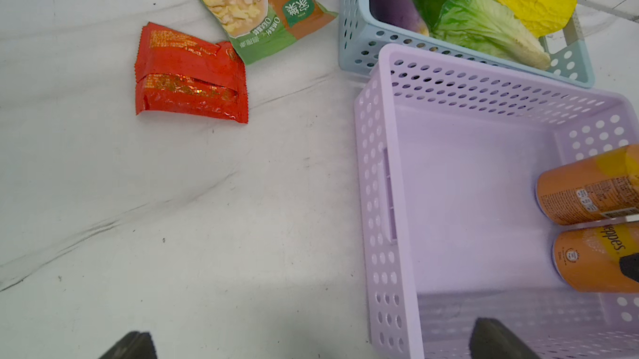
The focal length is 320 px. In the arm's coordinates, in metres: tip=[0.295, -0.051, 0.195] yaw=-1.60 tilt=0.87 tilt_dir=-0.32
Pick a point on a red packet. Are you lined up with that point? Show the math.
Red packet: pixel (190, 81)
Where the gripper would land if lowered straight down: (218, 307)
Error right in the picture ≈ -0.040 m
Error up in the picture ≈ 0.173 m
Picture right, in the arm's axes = (cos(yaw), sin(yaw)) = (cos(-1.60), sin(-1.60)) = (-0.029, -1.000)
Picture up, in the arm's axes = (-sin(yaw), cos(yaw)) = (1.000, -0.029)
Move = error right × picture right + error up × picture up = -0.040 × (-0.029, -1.000) + 0.173 × (1.000, -0.029) = (0.174, 0.035) m
Goal = tip + move = (0.295, -0.051) + (0.174, 0.035) = (0.469, -0.016) m
Length of the move = √(0.174² + 0.035²) = 0.177 m
Lined up (within 0.02 m)? 0.177 ≥ 0.02, so no
